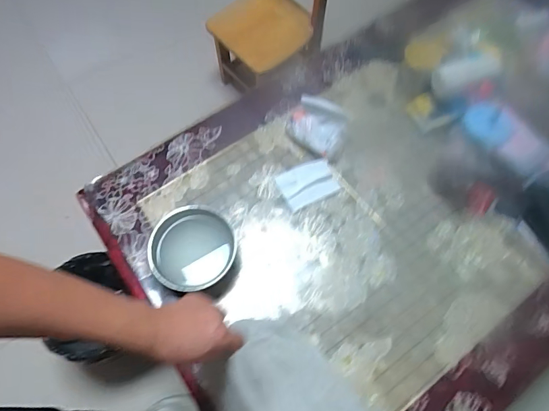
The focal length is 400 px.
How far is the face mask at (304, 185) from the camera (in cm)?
83.5
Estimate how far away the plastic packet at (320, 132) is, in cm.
85.8
